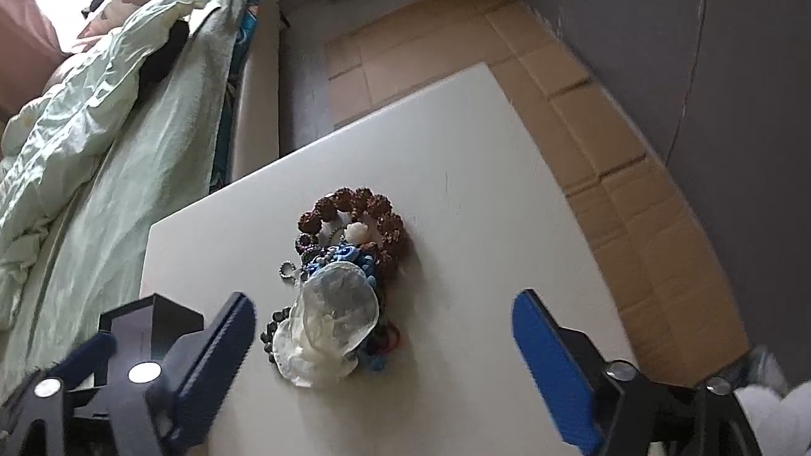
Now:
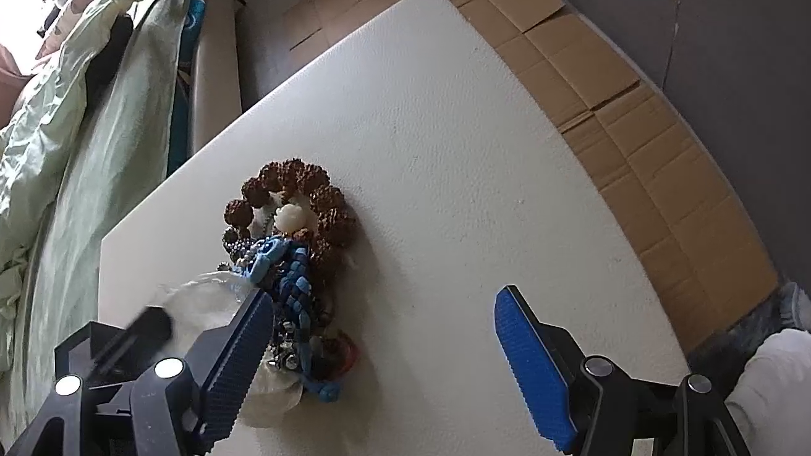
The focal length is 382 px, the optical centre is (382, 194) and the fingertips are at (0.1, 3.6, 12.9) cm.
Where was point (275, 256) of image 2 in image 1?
[350, 259]
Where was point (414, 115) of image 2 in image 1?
[462, 169]
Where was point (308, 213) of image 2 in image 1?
[372, 231]
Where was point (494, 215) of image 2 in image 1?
[513, 254]
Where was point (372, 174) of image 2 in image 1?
[425, 208]
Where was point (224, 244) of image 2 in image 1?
[297, 246]
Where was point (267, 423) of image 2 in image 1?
[325, 385]
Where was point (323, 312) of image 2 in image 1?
[381, 304]
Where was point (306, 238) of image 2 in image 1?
[374, 249]
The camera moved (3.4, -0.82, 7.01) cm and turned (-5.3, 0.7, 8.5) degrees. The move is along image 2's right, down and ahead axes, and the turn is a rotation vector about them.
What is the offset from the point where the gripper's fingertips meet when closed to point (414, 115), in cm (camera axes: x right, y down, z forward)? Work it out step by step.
Same point in image 1: (462, 169)
Lens distortion: small
Corrected for the turn = (462, 169) rotated by (5.3, -0.7, -8.5) degrees = (451, 122)
Shift in x = 451 - 414 = 37 px
Pixels from centre = 451 - 382 = 69 px
Depth = (focal length * move right - pixels from centre * move ahead) / shift = (382 * 3.4 - 69 * 7.01) / 37 = (1298.8 - 483.69) / 37 = 815.11 / 37 = 22.0 cm
Right of the camera = (x - centre x) * depth / focal length = (414 - 382) * 22.0 / 382 = 1.8 cm
Down from the camera = (y - centre y) * depth / focal length = (115 - 194) * 22.0 / 382 = -4.5 cm
Offset = (right, down, depth) - fingertips = (1.8, -4.5, 22.0) - (0.1, 3.6, 12.9) = (1.7, -8.1, 9.1) cm
Would the fingertips close on that exact spot? no
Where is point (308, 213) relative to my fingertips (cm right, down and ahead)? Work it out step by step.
Same point in image 1: (372, 231)
Lens distortion: small
Corrected for the turn = (372, 231) rotated by (5.3, -0.7, -8.5) degrees = (370, 197)
Shift in x = 370 - 308 = 62 px
Pixels from centre = 370 - 382 = -12 px
Depth = (focal length * move right - pixels from centre * move ahead) / shift = (382 * 3.4 - (-12) * 7.01) / 62 = (1298.8 - (-84.12)) / 62 = 1382.92 / 62 = 22.3 cm
Right of the camera = (x - centre x) * depth / focal length = (308 - 382) * 22.3 / 382 = -4.3 cm
Down from the camera = (y - centre y) * depth / focal length = (213 - 194) * 22.3 / 382 = 1.1 cm
Offset = (right, down, depth) - fingertips = (-4.3, 1.1, 22.3) - (0.1, 3.6, 12.9) = (-4.4, -2.5, 9.4) cm
Would the fingertips close on that exact spot? no
